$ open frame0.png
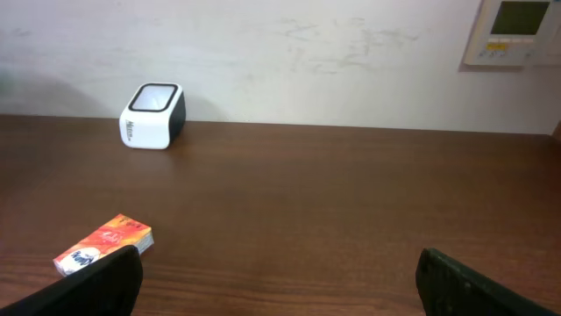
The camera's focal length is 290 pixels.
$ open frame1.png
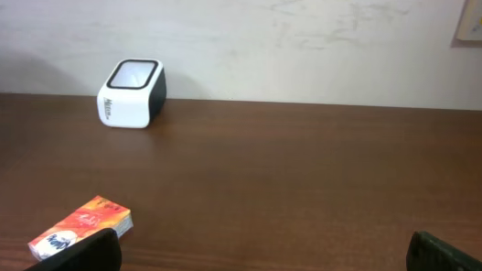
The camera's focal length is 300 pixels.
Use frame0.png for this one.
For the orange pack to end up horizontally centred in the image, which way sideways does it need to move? right
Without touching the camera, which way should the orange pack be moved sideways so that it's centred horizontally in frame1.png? right
